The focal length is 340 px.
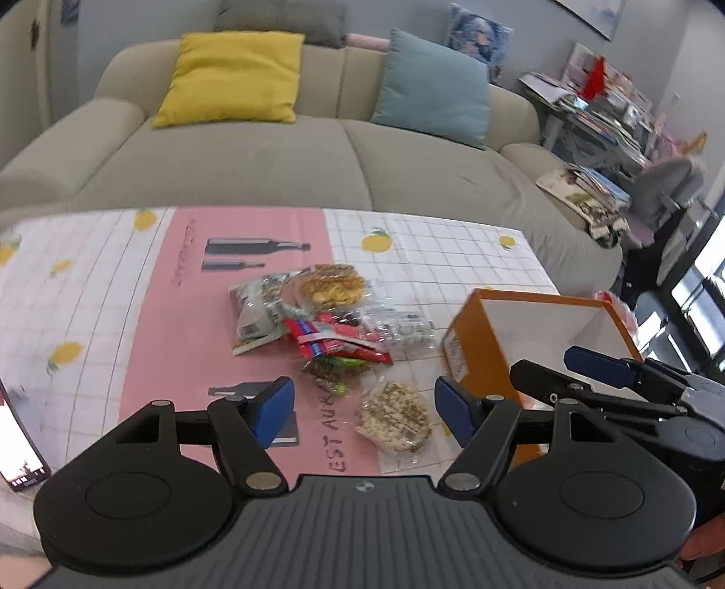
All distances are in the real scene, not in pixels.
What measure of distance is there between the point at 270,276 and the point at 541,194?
1.026m

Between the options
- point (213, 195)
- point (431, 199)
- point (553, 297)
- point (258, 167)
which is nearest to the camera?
point (553, 297)

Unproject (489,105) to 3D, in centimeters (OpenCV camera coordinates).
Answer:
(49.6, -78.3, 110.1)

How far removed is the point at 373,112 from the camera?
1.133 m

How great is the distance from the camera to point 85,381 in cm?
30.2

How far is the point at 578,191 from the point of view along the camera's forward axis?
1.022 metres

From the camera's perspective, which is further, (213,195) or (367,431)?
(213,195)

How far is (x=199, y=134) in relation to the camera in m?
0.766

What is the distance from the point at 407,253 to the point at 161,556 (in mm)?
593

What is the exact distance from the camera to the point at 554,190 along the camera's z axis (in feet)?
3.522

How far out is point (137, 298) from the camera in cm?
40.3

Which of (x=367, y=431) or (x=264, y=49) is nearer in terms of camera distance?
(x=367, y=431)

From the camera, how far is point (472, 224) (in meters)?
0.741

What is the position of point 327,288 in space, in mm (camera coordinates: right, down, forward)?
(-48, -20, 444)

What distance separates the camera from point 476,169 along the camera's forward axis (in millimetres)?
958

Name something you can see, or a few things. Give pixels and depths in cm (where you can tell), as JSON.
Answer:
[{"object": "clear-wrapped seeded cracker", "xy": [394, 415]}, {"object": "cluttered shelf", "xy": [603, 113], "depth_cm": 102.5}, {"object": "phone", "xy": [21, 449]}, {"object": "beige sofa", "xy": [317, 154], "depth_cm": 80.1}, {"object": "red packet", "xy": [335, 342], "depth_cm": 38.0}, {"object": "golden round snack", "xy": [333, 286], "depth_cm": 44.8}]

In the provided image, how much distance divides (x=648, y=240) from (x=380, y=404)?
4.746 ft

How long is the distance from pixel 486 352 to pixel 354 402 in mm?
162
